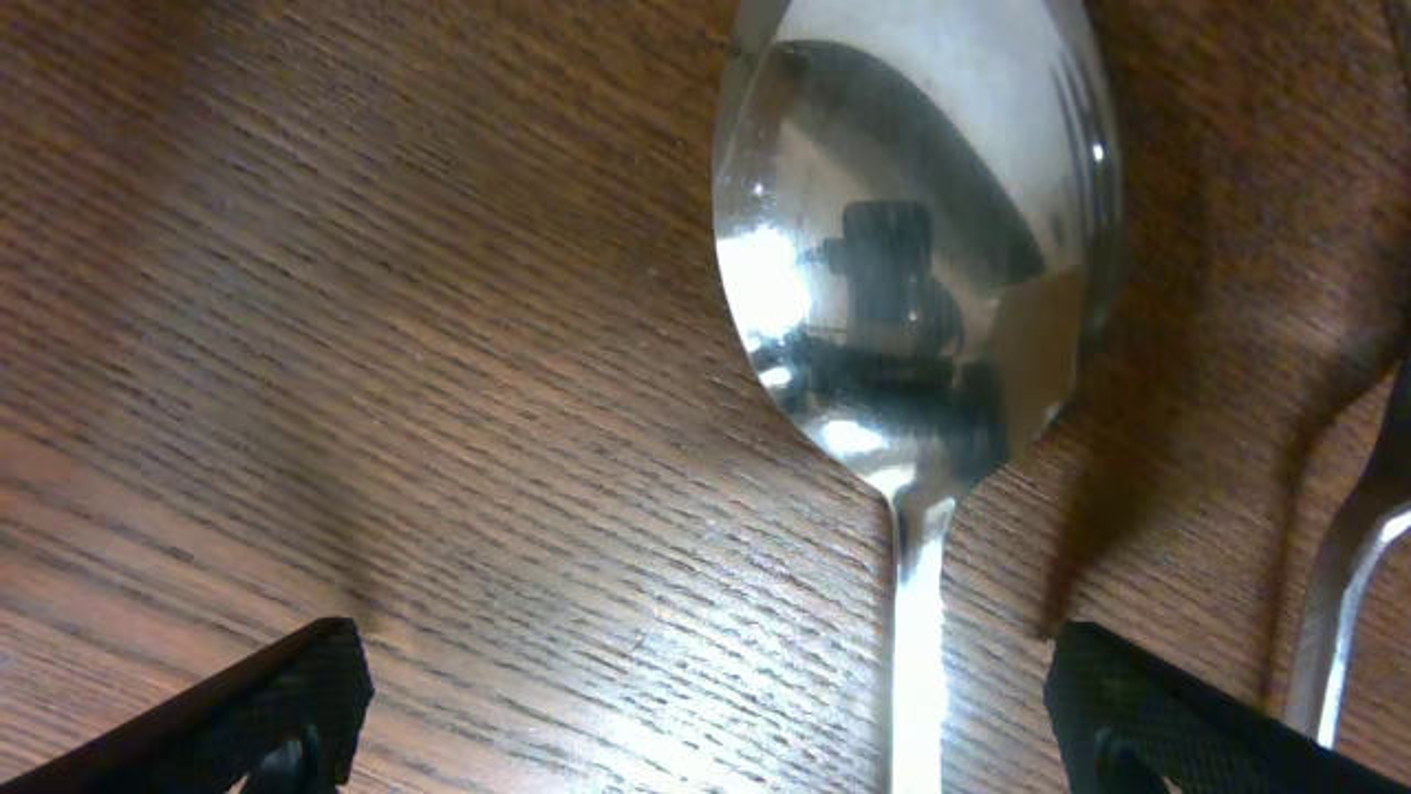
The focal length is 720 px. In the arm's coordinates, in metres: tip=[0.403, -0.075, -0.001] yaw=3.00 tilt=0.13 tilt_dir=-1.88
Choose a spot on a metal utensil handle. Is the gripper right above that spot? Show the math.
Metal utensil handle: at (918, 519)
Going straight down, the gripper lands at: (696, 622)
Offset right in the picture ≈ 0.029 m
Offset up in the picture ≈ 0.019 m
Picture right, in the arm's axes = (cos(yaw), sin(yaw)) = (cos(3.00), sin(3.00)) = (-0.990, 0.141)
Picture up, in the arm's axes = (-sin(yaw), cos(yaw)) = (-0.141, -0.990)
Move = offset right * picture right + offset up * picture up = 0.029 * (-0.990, 0.141) + 0.019 * (-0.141, -0.990) = (-0.031, -0.015) m
Target = tip + move = (0.403, -0.075) + (-0.031, -0.015) = (0.372, -0.090) m
Distance to move = sqrt((-0.031)^2 + (-0.015)^2) = 0.034 m
Lined up (within 0.02 m)? 0.034 >= 0.02, so no
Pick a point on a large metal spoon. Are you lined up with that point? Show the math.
Large metal spoon: at (918, 186)
Going straight down, the gripper lands at: (696, 622)
Offset right in the picture ≈ 0.023 m
Offset up in the picture ≈ 0.060 m
Picture right, in the arm's axes = (cos(yaw), sin(yaw)) = (cos(3.00), sin(3.00)) = (-0.990, 0.141)
Picture up, in the arm's axes = (-sin(yaw), cos(yaw)) = (-0.141, -0.990)
Move = offset right * picture right + offset up * picture up = 0.023 * (-0.990, 0.141) + 0.060 * (-0.141, -0.990) = (-0.031, -0.056) m
Target = tip + move = (0.403, -0.075) + (-0.031, -0.056) = (0.372, -0.131) m
Distance to move = sqrt((-0.031)^2 + (-0.056)^2) = 0.064 m
Lined up (within 0.02 m)? 0.064 >= 0.02, so no
